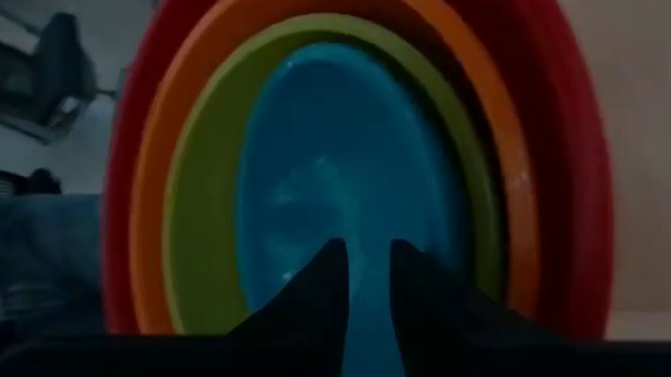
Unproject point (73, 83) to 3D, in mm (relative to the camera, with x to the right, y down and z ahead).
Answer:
(-985, -393, 1415)

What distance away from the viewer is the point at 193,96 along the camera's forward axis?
209 mm

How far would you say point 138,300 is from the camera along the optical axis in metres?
0.208

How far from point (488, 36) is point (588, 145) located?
1.61 inches

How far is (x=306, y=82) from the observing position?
156mm

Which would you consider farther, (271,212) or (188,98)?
(188,98)

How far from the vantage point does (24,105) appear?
4.554 feet

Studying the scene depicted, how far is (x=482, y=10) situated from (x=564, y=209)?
0.058 meters

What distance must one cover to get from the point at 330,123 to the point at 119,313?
161mm

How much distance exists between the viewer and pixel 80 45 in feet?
4.936

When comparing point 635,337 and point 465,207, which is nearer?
point 465,207

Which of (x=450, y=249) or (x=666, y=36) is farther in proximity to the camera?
(x=666, y=36)

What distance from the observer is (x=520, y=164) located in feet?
0.308

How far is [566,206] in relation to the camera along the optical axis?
8.7cm

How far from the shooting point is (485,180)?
107 mm

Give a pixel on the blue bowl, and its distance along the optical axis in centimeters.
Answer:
(340, 170), 16.1 centimeters

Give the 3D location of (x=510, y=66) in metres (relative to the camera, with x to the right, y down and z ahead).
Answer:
(0.045, -0.031, 0.098)

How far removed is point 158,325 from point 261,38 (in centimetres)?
15.6
